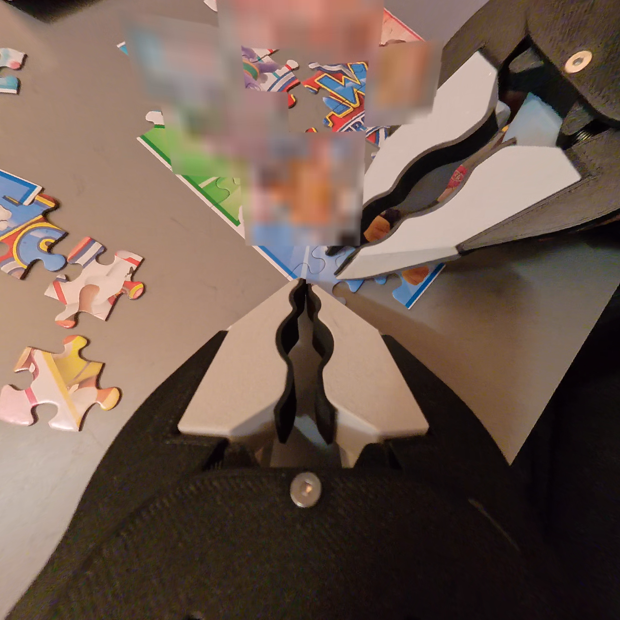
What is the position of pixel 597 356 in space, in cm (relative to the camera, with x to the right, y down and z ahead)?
(20.5, 3.3, 18.7)

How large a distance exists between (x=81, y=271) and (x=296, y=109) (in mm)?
172

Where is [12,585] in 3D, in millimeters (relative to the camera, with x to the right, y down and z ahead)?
(-124, 115, 110)

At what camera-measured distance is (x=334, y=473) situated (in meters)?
0.05

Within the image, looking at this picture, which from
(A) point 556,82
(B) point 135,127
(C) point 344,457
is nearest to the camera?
(A) point 556,82

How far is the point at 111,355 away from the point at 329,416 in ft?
0.41

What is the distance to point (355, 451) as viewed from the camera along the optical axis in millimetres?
73

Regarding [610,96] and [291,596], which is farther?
[610,96]

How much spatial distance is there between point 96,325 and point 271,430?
0.12 metres

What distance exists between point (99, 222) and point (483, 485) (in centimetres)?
20.3

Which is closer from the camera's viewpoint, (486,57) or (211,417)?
(211,417)

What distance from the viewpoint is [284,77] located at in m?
0.19

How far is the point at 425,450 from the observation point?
0.06 metres

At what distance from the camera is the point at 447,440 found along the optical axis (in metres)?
0.06

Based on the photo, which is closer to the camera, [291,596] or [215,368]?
[291,596]

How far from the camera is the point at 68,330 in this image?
0.14 meters

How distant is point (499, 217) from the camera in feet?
0.32

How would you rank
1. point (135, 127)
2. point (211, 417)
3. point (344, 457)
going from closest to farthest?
1. point (211, 417)
2. point (344, 457)
3. point (135, 127)

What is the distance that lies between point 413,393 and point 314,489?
0.123 ft

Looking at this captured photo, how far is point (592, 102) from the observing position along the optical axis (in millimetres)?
81

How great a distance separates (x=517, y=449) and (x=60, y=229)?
285 mm

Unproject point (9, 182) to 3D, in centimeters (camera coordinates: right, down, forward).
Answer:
(-17.0, -7.1, 14.9)

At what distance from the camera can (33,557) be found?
0.11 m
